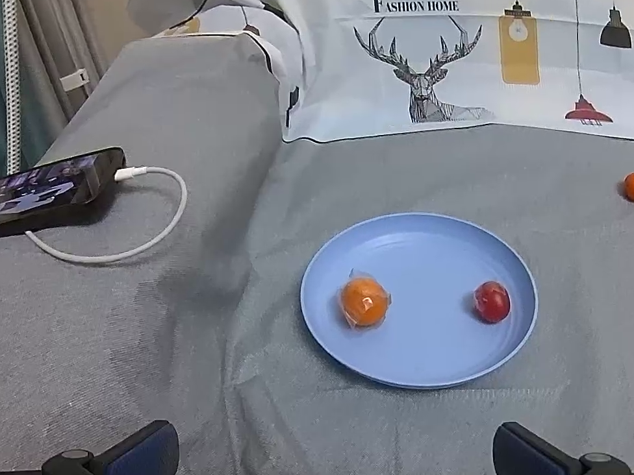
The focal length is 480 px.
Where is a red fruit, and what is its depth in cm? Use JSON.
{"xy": [491, 302], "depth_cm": 38.2}
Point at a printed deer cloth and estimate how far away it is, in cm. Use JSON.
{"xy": [548, 65], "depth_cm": 62.6}
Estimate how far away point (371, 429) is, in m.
0.341
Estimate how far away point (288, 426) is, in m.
0.346
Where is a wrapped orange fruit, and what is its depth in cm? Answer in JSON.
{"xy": [364, 302], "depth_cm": 37.9}
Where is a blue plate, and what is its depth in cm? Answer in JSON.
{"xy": [418, 360], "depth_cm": 37.2}
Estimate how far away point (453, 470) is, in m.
0.315
